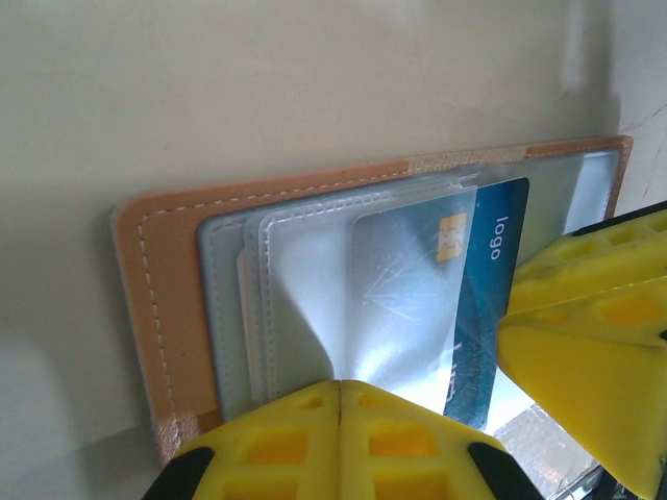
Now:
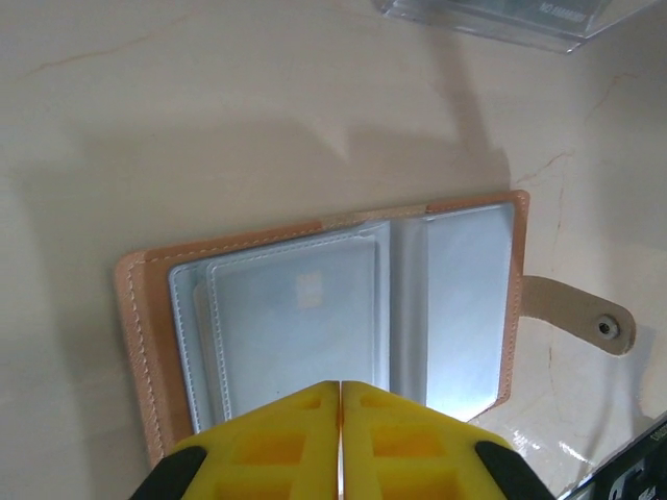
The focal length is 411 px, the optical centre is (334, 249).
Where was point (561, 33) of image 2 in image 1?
out of view
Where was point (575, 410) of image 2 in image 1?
hidden
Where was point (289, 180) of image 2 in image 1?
[370, 98]
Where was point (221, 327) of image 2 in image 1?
[274, 309]
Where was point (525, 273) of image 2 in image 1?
hidden
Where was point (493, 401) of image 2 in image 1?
hidden
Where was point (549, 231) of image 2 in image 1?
[635, 190]
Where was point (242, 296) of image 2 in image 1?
[305, 265]
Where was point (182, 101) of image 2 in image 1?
out of view
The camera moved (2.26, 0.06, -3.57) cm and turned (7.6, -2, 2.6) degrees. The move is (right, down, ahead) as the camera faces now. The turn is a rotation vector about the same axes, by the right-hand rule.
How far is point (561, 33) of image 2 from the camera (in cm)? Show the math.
Match in image 1: out of view, so can't triangulate
Depth: about 17.0 cm
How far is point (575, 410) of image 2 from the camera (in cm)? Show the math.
Match in image 1: hidden, so can't triangulate
Depth: about 25.8 cm
